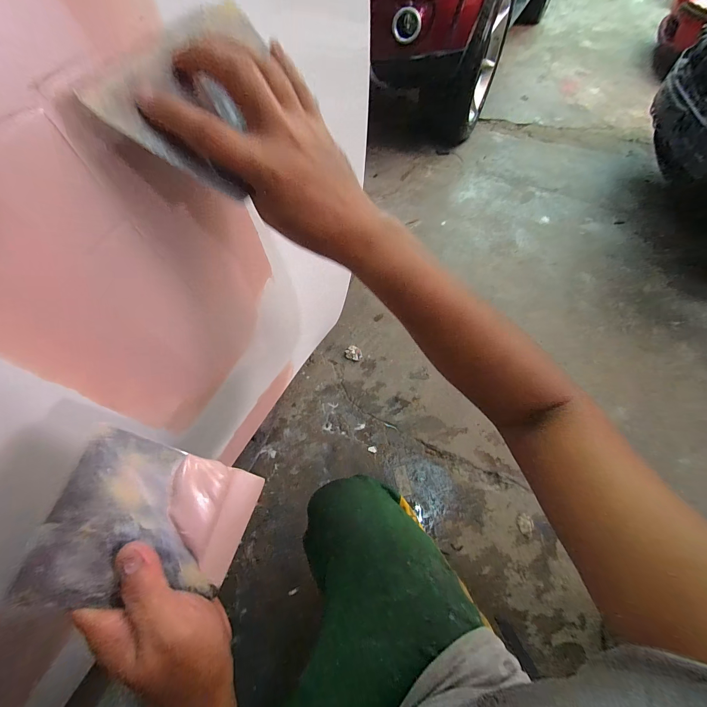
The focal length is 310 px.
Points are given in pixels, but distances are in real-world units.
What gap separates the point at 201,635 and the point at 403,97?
224.3 cm

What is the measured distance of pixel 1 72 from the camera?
0.534 feet

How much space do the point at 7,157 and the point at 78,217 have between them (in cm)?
4.0

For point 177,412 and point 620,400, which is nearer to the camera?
point 177,412

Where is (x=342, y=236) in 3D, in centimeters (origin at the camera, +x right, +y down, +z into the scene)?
(-0.9, -9.3, 24.6)

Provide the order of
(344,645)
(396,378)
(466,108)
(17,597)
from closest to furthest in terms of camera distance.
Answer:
(17,597) < (344,645) < (396,378) < (466,108)

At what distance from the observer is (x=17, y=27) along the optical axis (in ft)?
0.532

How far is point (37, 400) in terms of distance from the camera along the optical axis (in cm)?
22.3

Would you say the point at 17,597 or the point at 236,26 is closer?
the point at 17,597

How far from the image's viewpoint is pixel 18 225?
18.4cm

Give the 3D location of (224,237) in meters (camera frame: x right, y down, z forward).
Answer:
(-0.130, -0.117, 0.312)

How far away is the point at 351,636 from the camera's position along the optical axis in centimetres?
43.7

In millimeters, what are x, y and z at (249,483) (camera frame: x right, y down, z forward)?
(-95, 118, 283)

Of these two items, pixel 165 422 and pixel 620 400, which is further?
pixel 620 400

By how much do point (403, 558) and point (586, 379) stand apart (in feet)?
3.523

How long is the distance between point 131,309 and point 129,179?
0.098 meters

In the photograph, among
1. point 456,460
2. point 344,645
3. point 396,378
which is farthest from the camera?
point 396,378

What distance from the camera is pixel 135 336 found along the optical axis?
269 millimetres

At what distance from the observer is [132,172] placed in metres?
0.227

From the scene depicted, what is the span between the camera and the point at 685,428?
91.1cm

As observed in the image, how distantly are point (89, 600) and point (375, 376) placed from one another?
916 millimetres

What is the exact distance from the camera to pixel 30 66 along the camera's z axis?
170 millimetres

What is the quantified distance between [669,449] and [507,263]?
882mm
